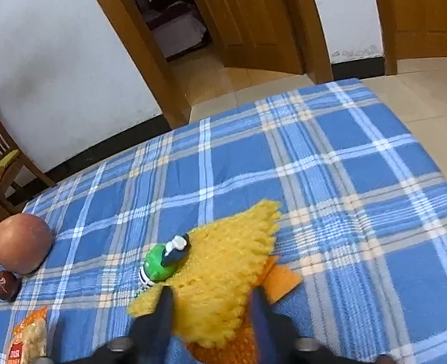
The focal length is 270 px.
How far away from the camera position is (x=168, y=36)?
9.333 ft

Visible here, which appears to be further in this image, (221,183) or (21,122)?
(21,122)

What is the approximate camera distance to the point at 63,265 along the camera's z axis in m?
0.232

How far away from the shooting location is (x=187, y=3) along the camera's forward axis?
300.9 cm

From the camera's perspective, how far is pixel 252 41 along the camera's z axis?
5.639 feet

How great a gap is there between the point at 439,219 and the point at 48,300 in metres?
0.332

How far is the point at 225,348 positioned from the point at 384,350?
0.269 ft

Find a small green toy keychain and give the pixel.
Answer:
(163, 260)

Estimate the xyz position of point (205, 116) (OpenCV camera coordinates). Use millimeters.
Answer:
(-108, -400, 1626)

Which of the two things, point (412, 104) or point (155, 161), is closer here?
point (155, 161)

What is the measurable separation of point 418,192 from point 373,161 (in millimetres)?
43

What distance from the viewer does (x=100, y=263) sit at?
211 mm

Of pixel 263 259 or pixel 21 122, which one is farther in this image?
pixel 21 122

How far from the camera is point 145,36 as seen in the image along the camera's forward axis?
128.9cm

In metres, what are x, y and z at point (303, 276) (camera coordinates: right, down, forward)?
(0.047, 0.053, 0.145)

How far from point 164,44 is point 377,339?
337.3 cm

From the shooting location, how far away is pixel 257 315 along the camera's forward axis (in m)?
0.093

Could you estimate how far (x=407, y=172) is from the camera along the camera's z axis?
0.165 metres

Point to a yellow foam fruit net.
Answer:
[223,276]
